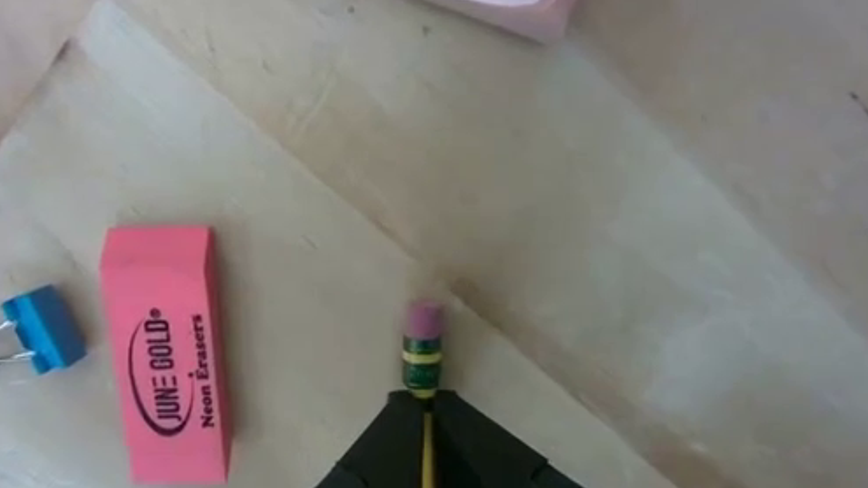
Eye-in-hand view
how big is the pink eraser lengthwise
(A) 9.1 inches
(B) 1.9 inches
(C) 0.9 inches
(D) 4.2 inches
B
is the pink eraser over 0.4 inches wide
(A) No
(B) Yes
B
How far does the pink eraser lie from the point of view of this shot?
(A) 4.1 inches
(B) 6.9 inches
A
